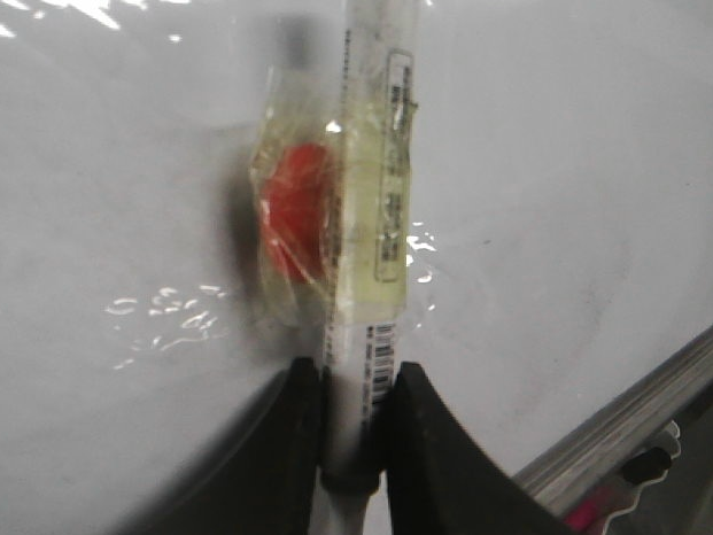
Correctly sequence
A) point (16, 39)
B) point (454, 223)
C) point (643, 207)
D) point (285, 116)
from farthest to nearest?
point (643, 207) > point (454, 223) > point (285, 116) > point (16, 39)

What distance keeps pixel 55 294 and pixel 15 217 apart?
0.014 metres

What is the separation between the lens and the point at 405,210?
10.4 centimetres

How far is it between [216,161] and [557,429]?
13.3 centimetres

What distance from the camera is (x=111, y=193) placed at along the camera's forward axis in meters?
0.103

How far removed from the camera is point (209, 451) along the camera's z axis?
0.115 metres

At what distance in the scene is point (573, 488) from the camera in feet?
0.587

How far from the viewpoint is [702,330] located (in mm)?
243

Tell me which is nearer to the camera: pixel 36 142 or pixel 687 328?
pixel 36 142

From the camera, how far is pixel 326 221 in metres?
0.102

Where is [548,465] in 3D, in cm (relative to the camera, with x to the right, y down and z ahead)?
(5.9, 6.1, 17.9)

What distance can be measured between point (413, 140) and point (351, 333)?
0.066 meters

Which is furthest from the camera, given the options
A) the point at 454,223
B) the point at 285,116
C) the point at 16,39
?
the point at 454,223

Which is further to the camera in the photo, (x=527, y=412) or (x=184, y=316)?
(x=527, y=412)

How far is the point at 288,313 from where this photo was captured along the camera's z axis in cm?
11.7

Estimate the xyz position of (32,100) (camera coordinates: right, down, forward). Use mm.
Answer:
(-55, -29, 96)

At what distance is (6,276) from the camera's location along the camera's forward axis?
94 millimetres

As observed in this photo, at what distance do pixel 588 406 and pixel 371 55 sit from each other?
143mm

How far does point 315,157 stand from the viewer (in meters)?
0.105

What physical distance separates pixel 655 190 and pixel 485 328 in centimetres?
10.7

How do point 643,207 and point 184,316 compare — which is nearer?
point 184,316

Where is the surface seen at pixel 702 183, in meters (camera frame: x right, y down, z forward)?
(0.148, -0.036, 0.244)

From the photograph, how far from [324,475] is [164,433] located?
1.25 inches
